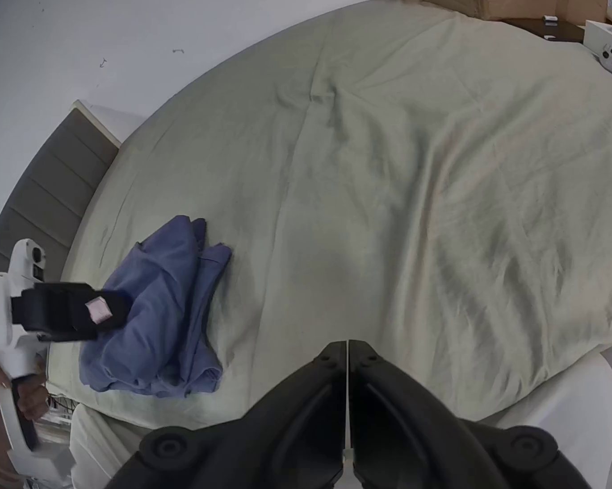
Quick one: depth of point 329,22?
58.7 centimeters.

So which is further, point 371,430 or point 417,133?
Point 417,133.

is point 539,69 more distant from the lens than point 430,316
Reply YES or NO.
YES.

What's the length of the vector from point 444,207 to point 256,221?
17.8 centimeters.

What's the distance from my viewpoint to point 256,221?
25.8 centimeters.

Given 40 centimeters, is point 444,207 nearer the camera than that? Reply YES or NO.
YES.

How far off is point 417,133 from point 371,430?
24.9 centimeters.

